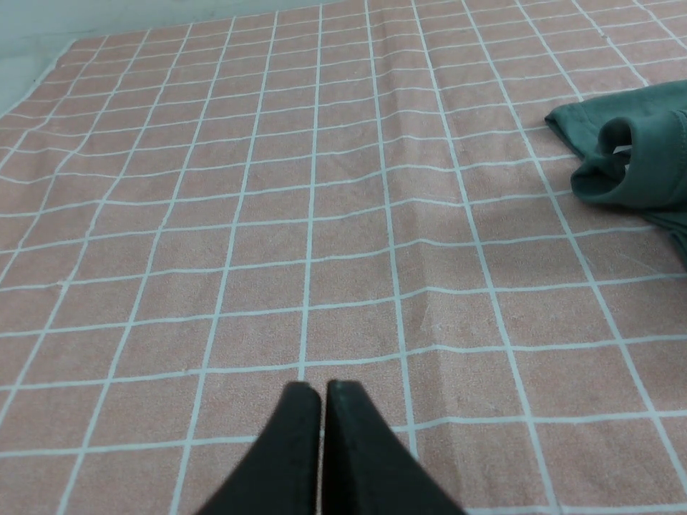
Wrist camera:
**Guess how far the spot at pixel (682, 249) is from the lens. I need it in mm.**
That's 327 mm.

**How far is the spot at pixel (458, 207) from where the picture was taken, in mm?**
The spot at pixel (458, 207) sits about 384 mm away.

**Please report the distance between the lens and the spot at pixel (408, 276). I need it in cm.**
Looks like 33.9 cm.

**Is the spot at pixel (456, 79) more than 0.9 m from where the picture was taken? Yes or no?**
no

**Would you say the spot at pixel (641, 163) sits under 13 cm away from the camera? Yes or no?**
no

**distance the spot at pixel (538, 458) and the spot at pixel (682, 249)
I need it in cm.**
Roughly 14.3 cm.

